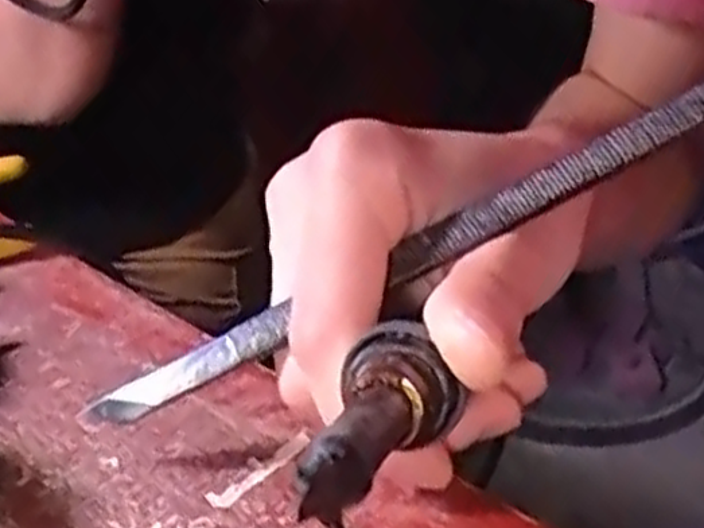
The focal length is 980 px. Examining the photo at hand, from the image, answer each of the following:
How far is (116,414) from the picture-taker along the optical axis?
21.6 cm

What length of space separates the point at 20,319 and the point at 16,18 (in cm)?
24.5

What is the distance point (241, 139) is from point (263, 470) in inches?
57.22

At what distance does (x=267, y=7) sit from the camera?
1770 mm

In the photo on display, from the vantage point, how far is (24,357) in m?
0.27

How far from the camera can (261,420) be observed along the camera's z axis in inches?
9.33

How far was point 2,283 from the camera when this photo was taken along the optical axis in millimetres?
315

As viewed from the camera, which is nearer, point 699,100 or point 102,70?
point 699,100

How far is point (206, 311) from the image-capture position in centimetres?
69.6

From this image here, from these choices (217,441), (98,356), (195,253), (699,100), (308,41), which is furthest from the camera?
(308,41)

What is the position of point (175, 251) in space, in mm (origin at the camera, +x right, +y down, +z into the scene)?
(-123, -9, 683)

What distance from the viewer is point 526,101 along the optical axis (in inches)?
75.27

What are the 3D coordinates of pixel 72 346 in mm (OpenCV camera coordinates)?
(-79, 23, 277)

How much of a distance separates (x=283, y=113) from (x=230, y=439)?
4.903 ft

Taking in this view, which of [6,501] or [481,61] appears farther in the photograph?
[481,61]

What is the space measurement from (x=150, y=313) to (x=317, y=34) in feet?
5.12

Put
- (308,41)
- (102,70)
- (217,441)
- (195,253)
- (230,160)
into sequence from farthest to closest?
(308,41) > (230,160) > (195,253) > (102,70) > (217,441)

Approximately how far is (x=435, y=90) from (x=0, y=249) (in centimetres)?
159.3

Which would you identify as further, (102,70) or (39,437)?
(102,70)

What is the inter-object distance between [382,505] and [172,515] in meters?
0.04

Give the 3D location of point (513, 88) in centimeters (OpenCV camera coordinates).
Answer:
(31.2, -34.0, 191.0)

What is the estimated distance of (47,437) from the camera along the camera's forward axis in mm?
239

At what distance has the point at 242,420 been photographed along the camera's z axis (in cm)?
23.7
